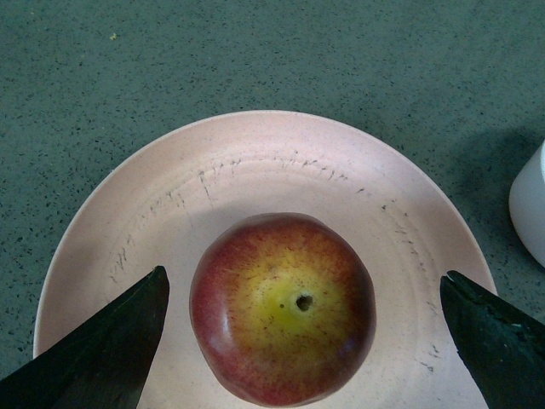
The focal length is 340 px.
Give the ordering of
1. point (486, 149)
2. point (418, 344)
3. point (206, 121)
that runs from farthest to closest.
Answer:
point (486, 149), point (206, 121), point (418, 344)

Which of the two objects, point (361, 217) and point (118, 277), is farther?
point (361, 217)

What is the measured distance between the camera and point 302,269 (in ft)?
0.384

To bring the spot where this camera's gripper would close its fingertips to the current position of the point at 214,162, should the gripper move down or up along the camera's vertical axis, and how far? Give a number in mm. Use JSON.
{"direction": "up", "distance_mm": 51}

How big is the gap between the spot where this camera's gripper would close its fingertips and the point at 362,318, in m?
0.031

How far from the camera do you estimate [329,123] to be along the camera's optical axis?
21.2 centimetres

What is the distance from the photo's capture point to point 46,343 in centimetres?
14.7

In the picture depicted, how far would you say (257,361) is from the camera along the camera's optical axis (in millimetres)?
108

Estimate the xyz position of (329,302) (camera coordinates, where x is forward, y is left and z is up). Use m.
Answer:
(0.114, -0.019, -0.031)

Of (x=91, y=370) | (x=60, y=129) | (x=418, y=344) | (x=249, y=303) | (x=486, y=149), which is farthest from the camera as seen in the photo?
(x=486, y=149)

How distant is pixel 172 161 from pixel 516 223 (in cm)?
22.0

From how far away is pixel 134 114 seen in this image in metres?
0.241

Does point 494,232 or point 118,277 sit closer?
point 118,277

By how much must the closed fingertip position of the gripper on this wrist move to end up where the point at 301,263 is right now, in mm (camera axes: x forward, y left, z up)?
(16, -1, 3)

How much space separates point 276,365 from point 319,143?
0.484 feet

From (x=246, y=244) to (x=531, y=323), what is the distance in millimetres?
84

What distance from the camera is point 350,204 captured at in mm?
217

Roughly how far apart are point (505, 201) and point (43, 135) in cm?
31.9

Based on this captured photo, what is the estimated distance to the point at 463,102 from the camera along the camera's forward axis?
27.6 centimetres

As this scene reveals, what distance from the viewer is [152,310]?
89 millimetres

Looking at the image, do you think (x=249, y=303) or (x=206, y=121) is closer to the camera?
(x=249, y=303)

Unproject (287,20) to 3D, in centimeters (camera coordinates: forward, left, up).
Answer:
(30.9, -1.4, 17.2)

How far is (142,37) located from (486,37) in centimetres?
31.5

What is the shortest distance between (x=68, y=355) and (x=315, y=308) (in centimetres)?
7.2

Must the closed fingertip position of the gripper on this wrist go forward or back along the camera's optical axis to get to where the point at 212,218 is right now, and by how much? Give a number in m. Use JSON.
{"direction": "forward", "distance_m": 0.102}

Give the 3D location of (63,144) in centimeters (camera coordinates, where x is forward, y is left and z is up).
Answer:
(22.5, 13.9, 4.3)

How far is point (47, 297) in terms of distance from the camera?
0.154 meters
